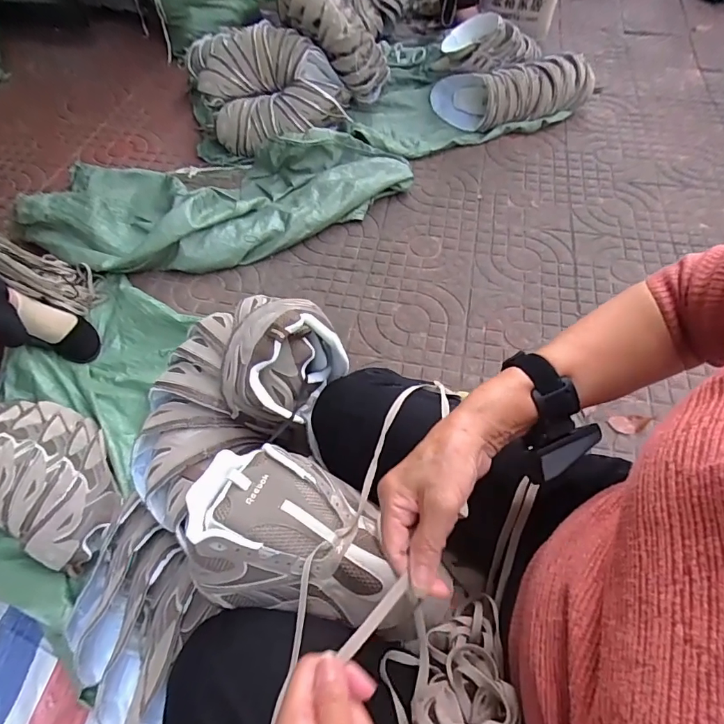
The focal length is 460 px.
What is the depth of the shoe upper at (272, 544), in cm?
44.6
